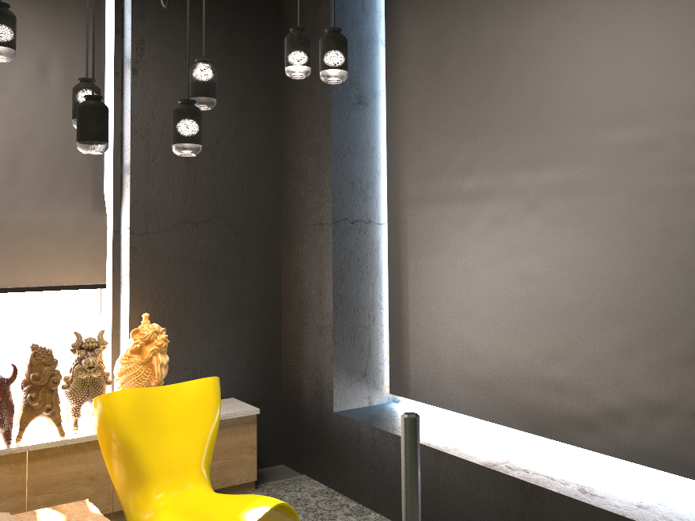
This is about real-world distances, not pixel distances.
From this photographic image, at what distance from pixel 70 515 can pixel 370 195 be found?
8.39 ft

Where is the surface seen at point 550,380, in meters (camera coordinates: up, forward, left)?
(-0.61, 3.67, -1.05)

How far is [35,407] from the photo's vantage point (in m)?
3.83

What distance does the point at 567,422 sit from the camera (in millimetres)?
3591

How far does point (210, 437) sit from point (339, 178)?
1832mm

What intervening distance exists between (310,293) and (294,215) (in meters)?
0.58

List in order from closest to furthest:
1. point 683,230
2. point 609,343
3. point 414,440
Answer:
1. point 414,440
2. point 683,230
3. point 609,343

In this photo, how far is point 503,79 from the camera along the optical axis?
3857mm

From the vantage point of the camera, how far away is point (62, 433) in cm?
391

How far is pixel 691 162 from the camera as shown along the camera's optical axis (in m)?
2.98

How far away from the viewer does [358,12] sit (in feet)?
15.2

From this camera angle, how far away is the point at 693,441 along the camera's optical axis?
305 cm

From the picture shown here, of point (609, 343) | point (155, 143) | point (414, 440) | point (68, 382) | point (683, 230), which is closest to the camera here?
point (414, 440)

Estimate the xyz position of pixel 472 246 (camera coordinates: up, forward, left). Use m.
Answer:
(0.08, 4.10, -0.73)

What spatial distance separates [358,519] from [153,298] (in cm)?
188

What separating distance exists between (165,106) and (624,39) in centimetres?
288

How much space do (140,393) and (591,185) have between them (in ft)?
7.98

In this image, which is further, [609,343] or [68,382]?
[68,382]

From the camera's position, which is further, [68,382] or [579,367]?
[68,382]

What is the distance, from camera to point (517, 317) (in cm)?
384

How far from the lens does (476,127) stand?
404cm

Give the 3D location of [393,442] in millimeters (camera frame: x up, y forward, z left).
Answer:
(-1027, 4075, -263)

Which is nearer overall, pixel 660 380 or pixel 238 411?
pixel 660 380
